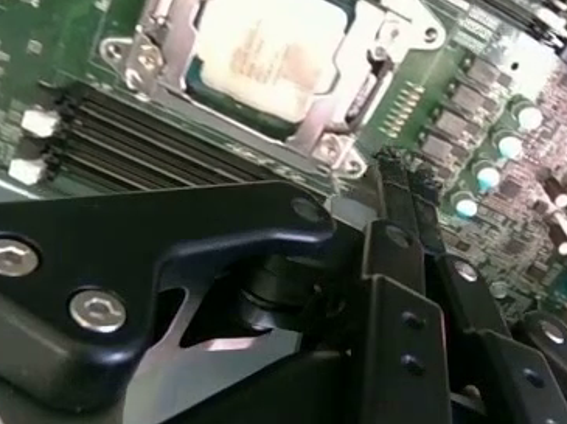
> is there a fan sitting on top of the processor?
no, there's no fan on top of it.
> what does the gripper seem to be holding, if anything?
it's hard to tell, since the black fingers block the view of whatever may be between them.
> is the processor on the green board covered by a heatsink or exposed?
it's exposed, with its metal top showing.
> How far off is point (140,221) from whoever took this picture? Use cm. No need to be exact. Format: JSON
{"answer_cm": 9}
> Which is closer to the camera if you compare point (474,415) and the spot at (173,14)? Format: JSON
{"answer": "point (474,415)"}
> between point (73,83) and point (233,255) which is further from camera
Format: JSON
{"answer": "point (73,83)"}
